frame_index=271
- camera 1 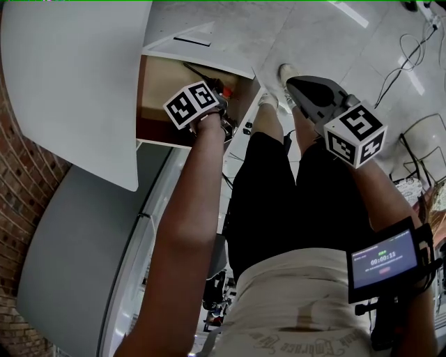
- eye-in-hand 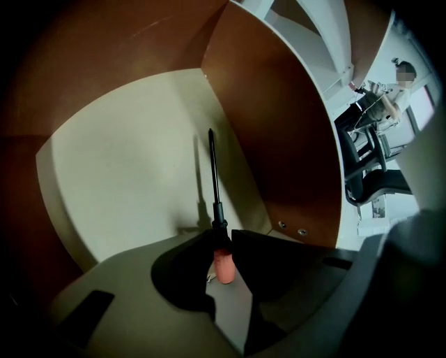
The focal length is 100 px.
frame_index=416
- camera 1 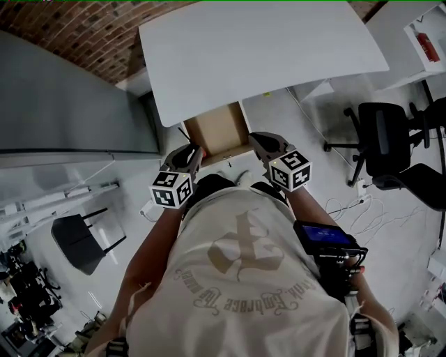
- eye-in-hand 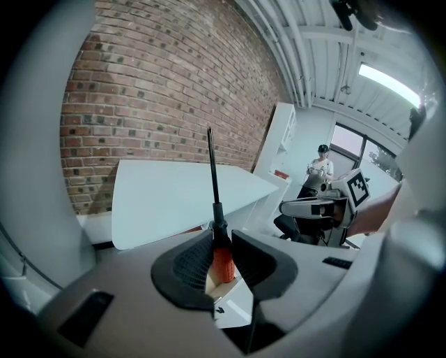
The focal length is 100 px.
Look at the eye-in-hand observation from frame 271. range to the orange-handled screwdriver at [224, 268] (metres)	0.098
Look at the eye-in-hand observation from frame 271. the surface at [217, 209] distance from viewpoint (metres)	0.101
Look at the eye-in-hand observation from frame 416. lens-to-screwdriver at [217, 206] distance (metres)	0.105
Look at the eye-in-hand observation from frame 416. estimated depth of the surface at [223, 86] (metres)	0.759
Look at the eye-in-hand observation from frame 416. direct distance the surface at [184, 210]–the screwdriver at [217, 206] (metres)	0.272
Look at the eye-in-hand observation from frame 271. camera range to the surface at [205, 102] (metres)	0.105
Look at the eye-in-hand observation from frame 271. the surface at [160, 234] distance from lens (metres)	0.086
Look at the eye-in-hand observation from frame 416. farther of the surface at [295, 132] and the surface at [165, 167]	surface at [295, 132]
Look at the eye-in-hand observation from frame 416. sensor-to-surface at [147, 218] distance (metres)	0.250
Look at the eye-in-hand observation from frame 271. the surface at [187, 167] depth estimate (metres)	0.098
